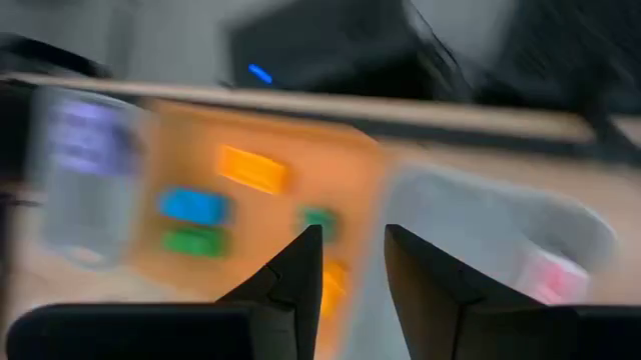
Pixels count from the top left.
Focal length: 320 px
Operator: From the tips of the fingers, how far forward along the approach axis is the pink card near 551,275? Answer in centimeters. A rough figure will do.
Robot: 11 cm
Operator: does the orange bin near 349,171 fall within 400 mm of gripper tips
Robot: yes
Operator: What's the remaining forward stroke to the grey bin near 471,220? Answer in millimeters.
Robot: 151 mm
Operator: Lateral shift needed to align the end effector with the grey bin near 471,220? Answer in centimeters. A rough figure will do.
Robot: right by 12 cm
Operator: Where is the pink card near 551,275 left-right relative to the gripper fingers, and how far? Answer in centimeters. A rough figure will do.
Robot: right by 17 cm
